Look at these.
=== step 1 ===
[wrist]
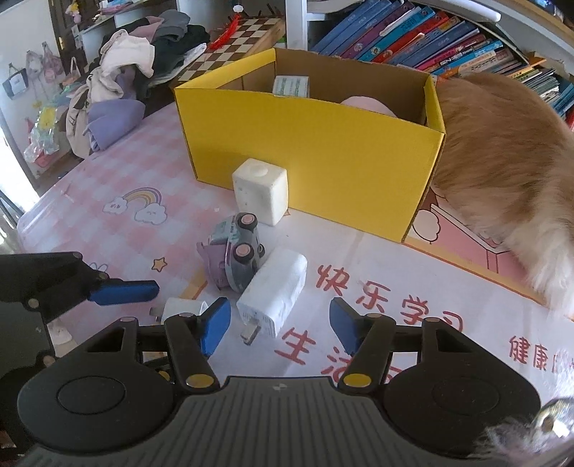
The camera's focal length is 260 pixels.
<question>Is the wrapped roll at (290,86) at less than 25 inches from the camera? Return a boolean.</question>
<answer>true</answer>
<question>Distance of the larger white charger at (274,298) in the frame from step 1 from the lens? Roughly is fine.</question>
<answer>That's 6 inches.</answer>
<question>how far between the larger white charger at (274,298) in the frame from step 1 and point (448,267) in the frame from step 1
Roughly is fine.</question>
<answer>Roughly 7 inches in a straight line.</answer>
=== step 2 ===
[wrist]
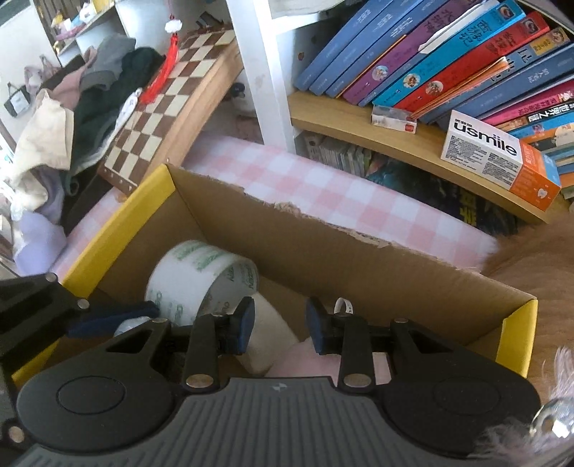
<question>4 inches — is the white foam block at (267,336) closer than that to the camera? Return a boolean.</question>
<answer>false</answer>
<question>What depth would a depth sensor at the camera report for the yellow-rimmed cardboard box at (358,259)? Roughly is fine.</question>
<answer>5 inches.</answer>
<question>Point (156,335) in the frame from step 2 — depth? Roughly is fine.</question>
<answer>I'd say 3 inches.</answer>
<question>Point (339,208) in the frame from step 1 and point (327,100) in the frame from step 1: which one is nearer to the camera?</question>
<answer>I'd say point (339,208) in the frame from step 1.</answer>
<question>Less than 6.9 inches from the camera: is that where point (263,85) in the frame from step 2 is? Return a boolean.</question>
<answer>false</answer>
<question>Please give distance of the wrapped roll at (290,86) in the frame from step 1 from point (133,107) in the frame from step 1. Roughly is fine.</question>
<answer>12 inches or so.</answer>
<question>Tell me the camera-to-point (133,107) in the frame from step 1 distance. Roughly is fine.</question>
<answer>16 inches from the camera.</answer>
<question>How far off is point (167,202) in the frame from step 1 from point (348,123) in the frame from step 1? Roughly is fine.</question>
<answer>They're about 8 inches apart.</answer>
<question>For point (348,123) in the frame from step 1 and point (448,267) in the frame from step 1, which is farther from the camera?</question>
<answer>Point (448,267) in the frame from step 1 is deeper.</answer>
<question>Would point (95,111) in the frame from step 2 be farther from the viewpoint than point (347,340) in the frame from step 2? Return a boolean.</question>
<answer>true</answer>
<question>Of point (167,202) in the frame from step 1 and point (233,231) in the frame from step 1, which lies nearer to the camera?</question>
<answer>Point (233,231) in the frame from step 1 is closest.</answer>
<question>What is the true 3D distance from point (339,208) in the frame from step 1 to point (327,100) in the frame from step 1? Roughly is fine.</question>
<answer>About 9 inches.</answer>
